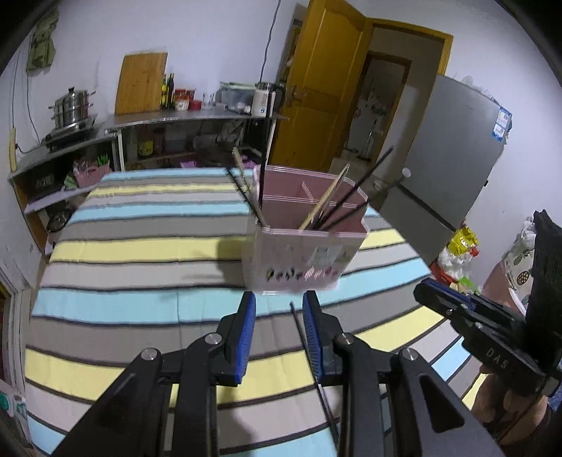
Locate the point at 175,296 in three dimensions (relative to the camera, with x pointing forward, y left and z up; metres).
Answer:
(0.250, 0.132, -0.071)

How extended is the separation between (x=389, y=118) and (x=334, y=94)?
141.9 cm

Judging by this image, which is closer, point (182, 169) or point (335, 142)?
point (182, 169)

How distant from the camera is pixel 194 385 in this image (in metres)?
0.054

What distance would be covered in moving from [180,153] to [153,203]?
3.878 ft

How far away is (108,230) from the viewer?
29.3 centimetres

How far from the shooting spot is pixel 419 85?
1782mm

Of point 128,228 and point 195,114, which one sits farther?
point 195,114

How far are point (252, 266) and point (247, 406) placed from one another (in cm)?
16.9

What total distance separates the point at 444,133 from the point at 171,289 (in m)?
1.306

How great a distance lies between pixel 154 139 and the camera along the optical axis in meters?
1.170

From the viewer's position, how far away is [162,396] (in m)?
0.050

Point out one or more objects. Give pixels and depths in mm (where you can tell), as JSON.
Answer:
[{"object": "yellow door", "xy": [323, 88], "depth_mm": 1425}, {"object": "striped table", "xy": [141, 246], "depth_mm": 291}, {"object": "pink utensil holder", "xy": [302, 243], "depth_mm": 241}, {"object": "loose black chopstick", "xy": [306, 348]}, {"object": "metal shelf", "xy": [176, 120], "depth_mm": 925}]

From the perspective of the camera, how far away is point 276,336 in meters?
0.245

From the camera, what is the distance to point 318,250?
0.257m

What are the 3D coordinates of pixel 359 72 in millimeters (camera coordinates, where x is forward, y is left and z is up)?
(1465, -773, 1596)

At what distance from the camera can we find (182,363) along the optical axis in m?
0.064

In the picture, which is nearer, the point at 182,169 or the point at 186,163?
the point at 182,169
